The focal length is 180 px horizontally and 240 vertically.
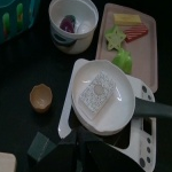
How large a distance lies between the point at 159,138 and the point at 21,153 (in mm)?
280

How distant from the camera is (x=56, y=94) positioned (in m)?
0.387

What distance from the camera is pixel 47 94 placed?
356 millimetres

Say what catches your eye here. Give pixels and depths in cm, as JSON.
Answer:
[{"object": "white pan", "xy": [129, 111], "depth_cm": 31.9}]

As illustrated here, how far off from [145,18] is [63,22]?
0.244m

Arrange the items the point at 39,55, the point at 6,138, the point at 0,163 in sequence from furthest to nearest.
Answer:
the point at 39,55, the point at 6,138, the point at 0,163

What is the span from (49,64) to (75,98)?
5.28 inches

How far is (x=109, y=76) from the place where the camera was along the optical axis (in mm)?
352

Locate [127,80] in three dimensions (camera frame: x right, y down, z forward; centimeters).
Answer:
(7.6, -0.7, 34.3)

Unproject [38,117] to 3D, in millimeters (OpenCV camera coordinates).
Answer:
(-96, 48, 354)

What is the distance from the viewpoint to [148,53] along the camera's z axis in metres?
0.491

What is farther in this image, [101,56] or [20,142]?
[101,56]

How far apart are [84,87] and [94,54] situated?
0.461 feet

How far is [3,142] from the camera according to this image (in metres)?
0.318

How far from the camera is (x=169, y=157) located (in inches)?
14.32

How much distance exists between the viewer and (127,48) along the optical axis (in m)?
0.486

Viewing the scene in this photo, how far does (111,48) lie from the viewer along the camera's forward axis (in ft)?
1.535

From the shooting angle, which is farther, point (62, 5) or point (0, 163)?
point (62, 5)
